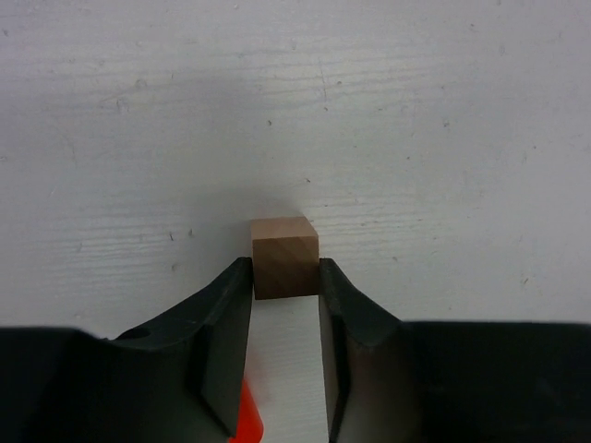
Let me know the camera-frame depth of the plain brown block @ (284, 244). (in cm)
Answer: 13 cm
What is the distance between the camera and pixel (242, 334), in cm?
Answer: 13 cm
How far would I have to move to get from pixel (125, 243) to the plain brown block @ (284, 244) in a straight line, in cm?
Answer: 7 cm
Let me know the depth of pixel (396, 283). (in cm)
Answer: 17 cm
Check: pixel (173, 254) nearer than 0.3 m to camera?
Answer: Yes
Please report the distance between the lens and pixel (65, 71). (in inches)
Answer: 5 in
